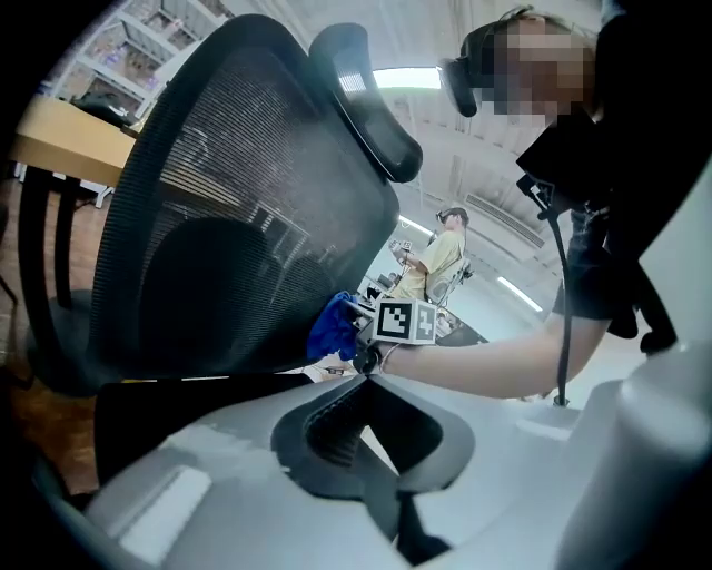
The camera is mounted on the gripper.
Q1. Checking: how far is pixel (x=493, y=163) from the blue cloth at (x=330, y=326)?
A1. 2.40 m

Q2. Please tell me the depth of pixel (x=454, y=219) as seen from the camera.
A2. 1.18 m

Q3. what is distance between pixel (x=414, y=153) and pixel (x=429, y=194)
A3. 3.05 m

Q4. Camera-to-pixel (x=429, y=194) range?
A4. 2.77 m

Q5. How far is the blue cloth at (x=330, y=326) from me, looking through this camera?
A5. 0.36 m

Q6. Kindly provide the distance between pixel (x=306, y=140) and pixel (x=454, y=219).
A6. 1.32 m

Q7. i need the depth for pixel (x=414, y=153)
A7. 0.33 m

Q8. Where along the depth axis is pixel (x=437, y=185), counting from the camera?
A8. 2.68 m

